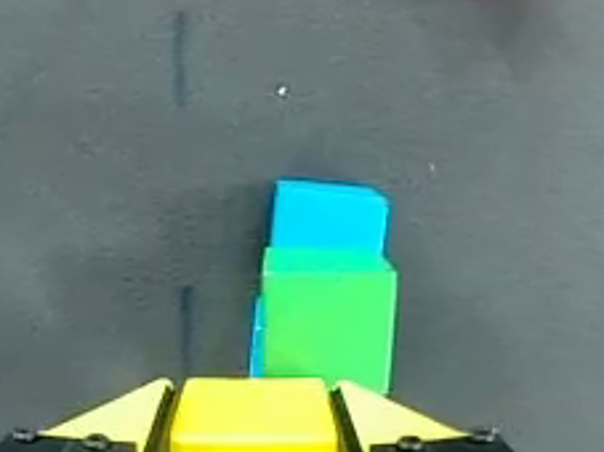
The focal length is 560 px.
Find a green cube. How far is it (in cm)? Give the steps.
Position in the image: (328, 299)
Edges: (267, 317), (392, 322)
Size in pixels = sqrt((392 - 267)^2 + (322 - 317)^2) = 125 px
Actual size ≈ 2.8 cm
Depth = focal length * actual size / size in pixels = 560 * 2.8 / 125 = 12.5 cm
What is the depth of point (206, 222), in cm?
17.9
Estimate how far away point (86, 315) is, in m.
0.182
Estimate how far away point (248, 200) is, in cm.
17.8
